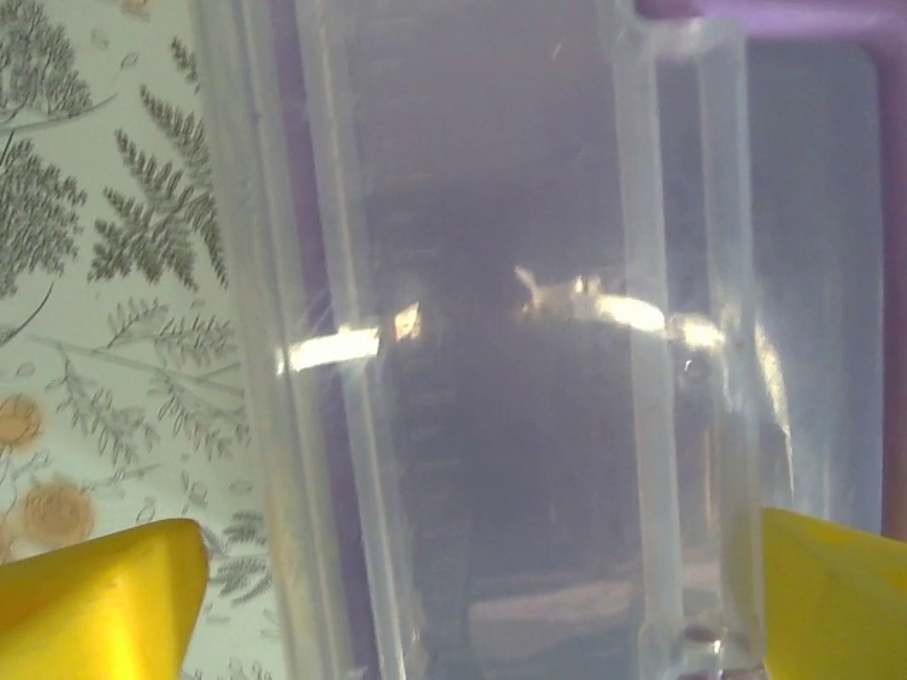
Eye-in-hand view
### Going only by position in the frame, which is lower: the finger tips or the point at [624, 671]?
the point at [624, 671]

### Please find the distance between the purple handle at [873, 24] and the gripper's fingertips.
223 millimeters

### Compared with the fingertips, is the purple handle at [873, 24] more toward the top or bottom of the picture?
top

